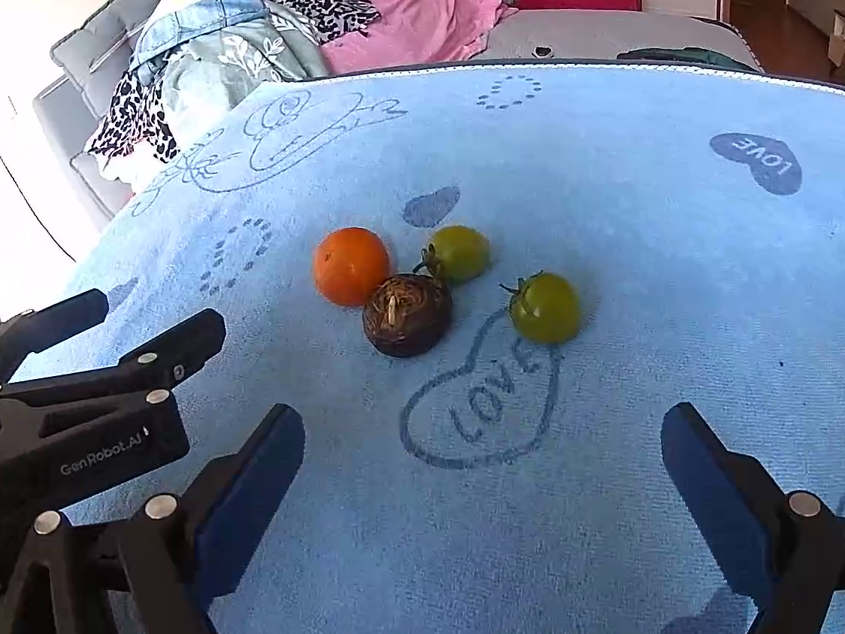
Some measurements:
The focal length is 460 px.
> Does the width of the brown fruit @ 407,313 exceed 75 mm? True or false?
false
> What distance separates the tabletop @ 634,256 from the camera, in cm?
22.2 cm
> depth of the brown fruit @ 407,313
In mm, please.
193 mm
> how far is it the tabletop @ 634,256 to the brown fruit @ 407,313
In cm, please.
11.5 cm
